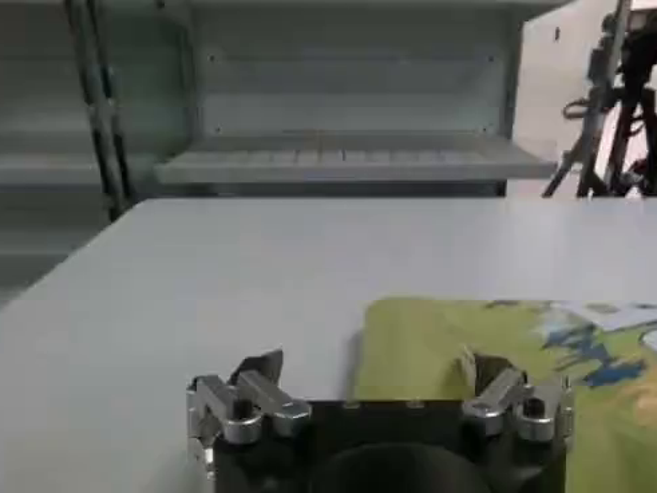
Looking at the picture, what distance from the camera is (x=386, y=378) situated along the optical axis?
223 mm

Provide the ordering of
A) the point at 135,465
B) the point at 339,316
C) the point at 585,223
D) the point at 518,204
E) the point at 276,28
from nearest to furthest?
the point at 135,465, the point at 339,316, the point at 585,223, the point at 518,204, the point at 276,28

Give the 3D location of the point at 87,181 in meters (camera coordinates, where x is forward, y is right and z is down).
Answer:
(0.980, -0.523, -0.141)

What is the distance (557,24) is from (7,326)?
1435 millimetres

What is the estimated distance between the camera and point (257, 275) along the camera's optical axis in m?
0.38

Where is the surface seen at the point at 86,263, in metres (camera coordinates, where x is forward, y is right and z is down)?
(0.403, -0.216, 0.015)

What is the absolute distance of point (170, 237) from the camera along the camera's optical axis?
1.495ft

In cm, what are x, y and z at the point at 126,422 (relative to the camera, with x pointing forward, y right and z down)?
(22.9, -10.4, 9.0)

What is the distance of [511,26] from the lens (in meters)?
1.20

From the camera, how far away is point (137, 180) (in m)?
0.93

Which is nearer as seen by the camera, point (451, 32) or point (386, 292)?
point (386, 292)

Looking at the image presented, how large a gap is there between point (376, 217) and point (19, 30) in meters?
1.27

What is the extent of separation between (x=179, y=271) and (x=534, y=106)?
1254mm

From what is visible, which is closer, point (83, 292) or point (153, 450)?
point (153, 450)

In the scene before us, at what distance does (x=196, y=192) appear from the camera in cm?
131.8

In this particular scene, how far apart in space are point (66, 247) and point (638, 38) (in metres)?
1.70

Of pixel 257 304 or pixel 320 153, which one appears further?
pixel 320 153

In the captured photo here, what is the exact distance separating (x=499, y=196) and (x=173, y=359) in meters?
1.26

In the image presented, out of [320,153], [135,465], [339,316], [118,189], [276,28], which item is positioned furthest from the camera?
[276,28]

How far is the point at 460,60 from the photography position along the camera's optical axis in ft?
4.07

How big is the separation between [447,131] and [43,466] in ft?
4.23

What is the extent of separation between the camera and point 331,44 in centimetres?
122.8

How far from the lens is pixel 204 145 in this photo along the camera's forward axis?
47.09 inches
